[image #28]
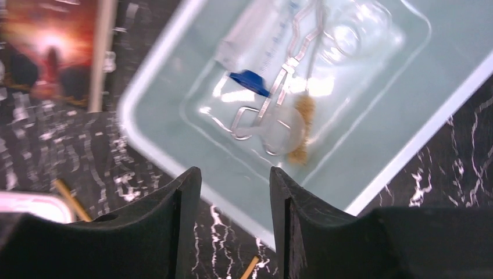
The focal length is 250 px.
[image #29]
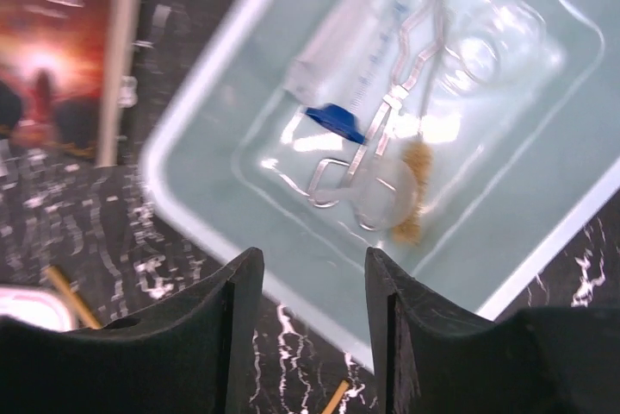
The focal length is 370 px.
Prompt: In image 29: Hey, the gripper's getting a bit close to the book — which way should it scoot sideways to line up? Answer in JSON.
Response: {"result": "left"}

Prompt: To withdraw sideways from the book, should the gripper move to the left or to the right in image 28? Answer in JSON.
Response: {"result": "right"}

